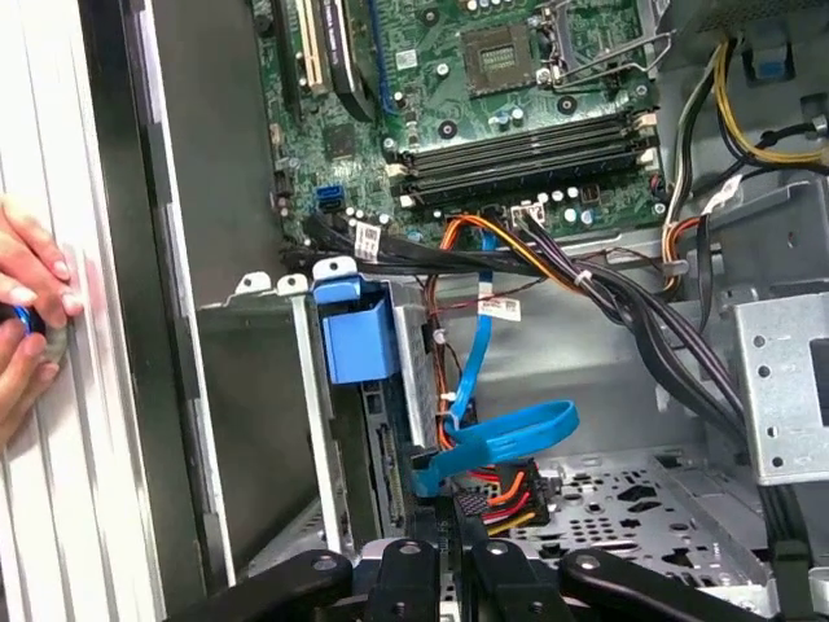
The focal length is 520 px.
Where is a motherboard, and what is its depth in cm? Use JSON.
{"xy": [419, 113], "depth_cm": 33.4}
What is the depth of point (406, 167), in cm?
32.1
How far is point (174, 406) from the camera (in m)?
0.19
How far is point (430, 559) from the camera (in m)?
0.11
